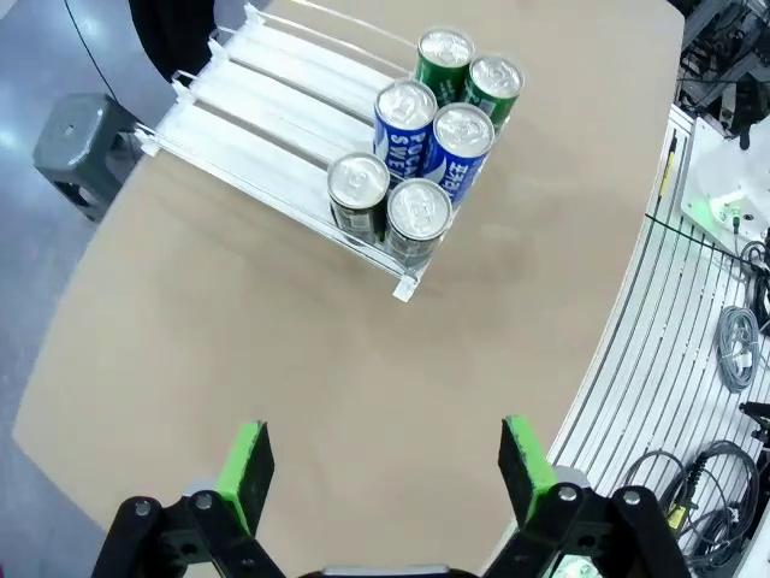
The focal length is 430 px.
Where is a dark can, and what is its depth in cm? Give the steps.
Pixel: (356, 177)
Edges: (330, 198), (384, 198)
Span in the image = 384 - 330 = 54 px
Actual span ~ 4.4 cm
Distance = focal length * actual span / span in the image = 430 * 4.4 / 54 = 35.0 cm
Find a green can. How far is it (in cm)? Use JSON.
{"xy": [445, 48], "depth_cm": 35.1}
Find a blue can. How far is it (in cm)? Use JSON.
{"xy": [463, 131], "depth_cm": 33.7}
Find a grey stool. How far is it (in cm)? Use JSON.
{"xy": [84, 127], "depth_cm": 97.7}
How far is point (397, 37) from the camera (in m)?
0.51
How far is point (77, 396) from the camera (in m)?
0.42
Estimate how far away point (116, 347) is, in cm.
43.5
